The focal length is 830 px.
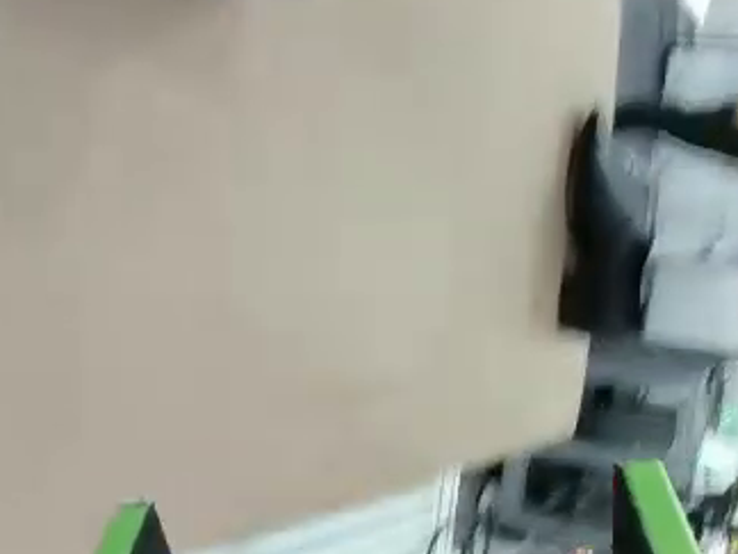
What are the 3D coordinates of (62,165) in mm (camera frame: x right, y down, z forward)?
(-162, -59, 415)

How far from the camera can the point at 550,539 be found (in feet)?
8.91

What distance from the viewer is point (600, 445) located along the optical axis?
8.820ft

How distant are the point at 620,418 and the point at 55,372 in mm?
2613

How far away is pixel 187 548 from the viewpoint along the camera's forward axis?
0.52 m

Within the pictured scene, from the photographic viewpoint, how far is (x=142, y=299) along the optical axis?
470 mm

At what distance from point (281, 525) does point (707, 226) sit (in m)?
3.75

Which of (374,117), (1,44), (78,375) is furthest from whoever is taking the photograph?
(374,117)

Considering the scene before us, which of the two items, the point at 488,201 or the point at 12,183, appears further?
the point at 488,201

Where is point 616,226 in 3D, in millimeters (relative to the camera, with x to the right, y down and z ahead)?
(284, -57, 921)

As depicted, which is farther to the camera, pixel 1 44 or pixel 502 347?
pixel 502 347

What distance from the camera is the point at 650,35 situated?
13.590 ft

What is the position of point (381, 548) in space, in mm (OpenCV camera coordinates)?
(15, 326, 961)

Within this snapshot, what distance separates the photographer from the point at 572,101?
0.94 meters

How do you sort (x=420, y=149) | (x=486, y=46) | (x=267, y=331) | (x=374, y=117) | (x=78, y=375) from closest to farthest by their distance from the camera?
(x=78, y=375) < (x=267, y=331) < (x=374, y=117) < (x=420, y=149) < (x=486, y=46)

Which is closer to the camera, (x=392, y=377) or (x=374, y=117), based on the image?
(x=374, y=117)

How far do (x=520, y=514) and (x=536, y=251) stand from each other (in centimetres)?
210.3

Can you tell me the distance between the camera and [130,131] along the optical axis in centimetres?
44.9

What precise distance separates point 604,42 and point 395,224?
50.1 centimetres

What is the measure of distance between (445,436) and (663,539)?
0.67 metres

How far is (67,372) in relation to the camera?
1.415 feet

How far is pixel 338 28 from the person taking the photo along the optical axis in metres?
0.58

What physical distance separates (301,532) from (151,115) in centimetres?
52.1
